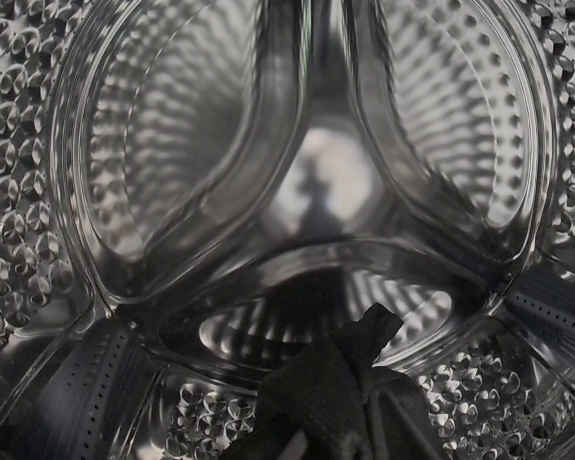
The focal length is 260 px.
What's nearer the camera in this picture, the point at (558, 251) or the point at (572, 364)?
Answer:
The point at (572, 364)
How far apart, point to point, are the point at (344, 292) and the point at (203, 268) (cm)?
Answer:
13 cm
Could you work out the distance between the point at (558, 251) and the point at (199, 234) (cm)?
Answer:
35 cm
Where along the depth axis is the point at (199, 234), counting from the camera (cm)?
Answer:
22 cm
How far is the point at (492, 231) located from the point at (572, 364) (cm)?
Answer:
16 cm
